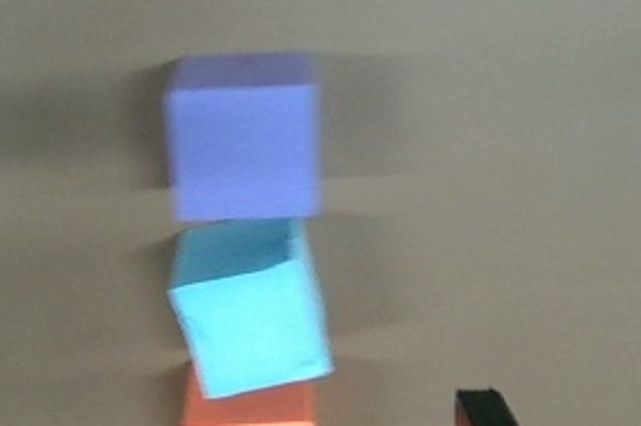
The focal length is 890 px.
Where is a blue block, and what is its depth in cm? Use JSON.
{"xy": [245, 288], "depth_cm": 39.7}
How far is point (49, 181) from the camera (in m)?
0.441
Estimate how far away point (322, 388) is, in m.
0.477
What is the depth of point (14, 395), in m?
0.480
